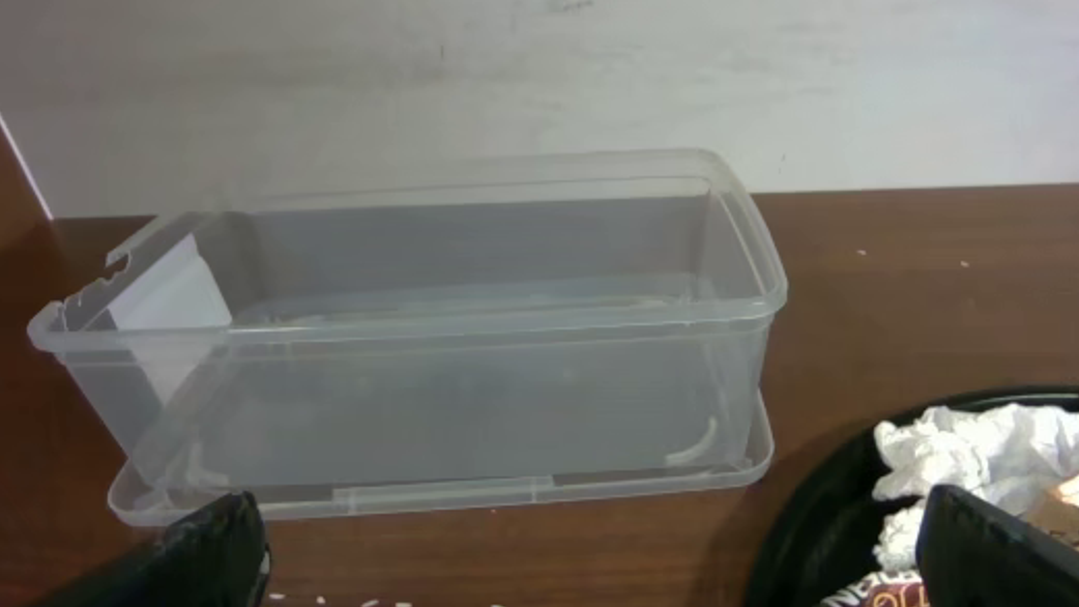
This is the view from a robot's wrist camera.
[request] How wide does the tub at [433, 347] measure?
A. 475 millimetres
B. 288 millimetres
[reply] B
[request] Depth of the tub at [433, 347] from the viewer?
A. 270 millimetres
B. 938 millimetres
C. 1749 millimetres
D. 503 millimetres
[reply] A
